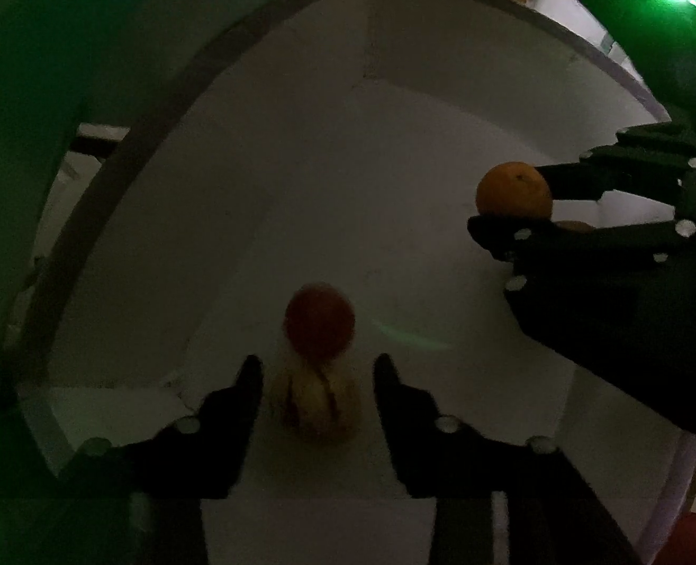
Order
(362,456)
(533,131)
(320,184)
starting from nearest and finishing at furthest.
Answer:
1. (362,456)
2. (320,184)
3. (533,131)

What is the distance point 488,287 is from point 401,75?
0.192 meters

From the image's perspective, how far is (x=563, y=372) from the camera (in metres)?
0.186

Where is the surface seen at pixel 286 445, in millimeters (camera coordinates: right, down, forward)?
(-33, 92, 166)

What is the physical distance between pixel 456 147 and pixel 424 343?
0.155 meters

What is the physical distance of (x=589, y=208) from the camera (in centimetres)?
22.6

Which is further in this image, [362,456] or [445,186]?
[445,186]

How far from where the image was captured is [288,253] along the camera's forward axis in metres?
0.197

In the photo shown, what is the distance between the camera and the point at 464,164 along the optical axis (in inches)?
9.07

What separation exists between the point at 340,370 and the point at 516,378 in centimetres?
11.4

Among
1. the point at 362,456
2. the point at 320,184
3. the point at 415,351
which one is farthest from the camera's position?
the point at 320,184

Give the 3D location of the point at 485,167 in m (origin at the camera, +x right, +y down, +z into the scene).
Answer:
(0.110, -0.090, 0.231)

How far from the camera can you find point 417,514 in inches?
6.02

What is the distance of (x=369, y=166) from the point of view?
8.74 inches

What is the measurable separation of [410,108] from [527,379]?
0.742 ft

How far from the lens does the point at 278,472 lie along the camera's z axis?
0.526 ft

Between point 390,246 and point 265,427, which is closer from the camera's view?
point 265,427

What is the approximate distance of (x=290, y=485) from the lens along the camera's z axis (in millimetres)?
158

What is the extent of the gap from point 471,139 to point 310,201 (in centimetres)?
14.8

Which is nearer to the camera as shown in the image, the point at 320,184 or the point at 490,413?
the point at 490,413

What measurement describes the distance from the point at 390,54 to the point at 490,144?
11.2 centimetres

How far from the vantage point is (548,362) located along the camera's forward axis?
0.188 meters

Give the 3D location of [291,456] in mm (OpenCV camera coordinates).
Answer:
(-30, 99, 164)
